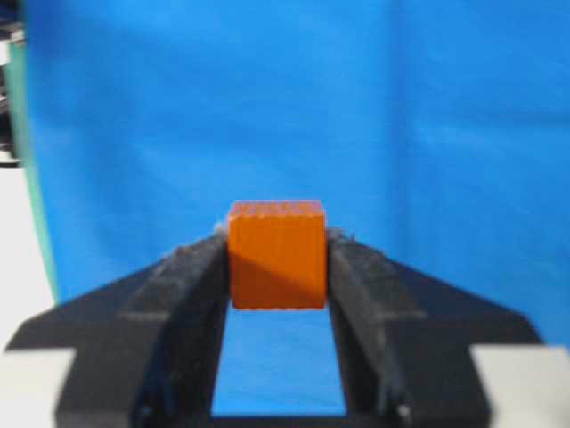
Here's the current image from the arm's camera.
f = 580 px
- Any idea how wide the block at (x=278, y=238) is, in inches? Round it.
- 1 in
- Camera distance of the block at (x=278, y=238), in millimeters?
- 143 mm
